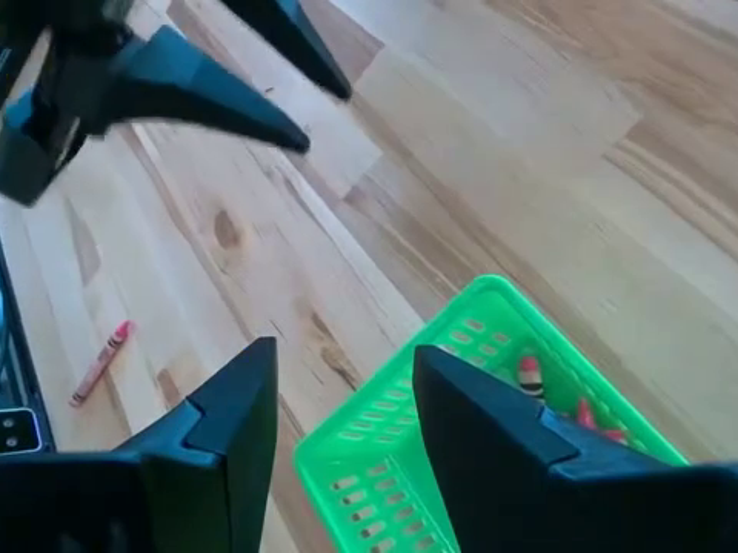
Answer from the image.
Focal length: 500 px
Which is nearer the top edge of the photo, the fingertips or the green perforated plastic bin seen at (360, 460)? the fingertips
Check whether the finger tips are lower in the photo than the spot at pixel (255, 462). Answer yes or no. no
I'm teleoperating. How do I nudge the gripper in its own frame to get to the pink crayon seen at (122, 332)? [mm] left 158 mm, down 119 mm, forward 250 mm
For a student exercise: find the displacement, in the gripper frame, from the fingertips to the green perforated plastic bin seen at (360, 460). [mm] right 11 mm, down 99 mm, forward 85 mm
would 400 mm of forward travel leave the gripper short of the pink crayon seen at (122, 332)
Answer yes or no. no
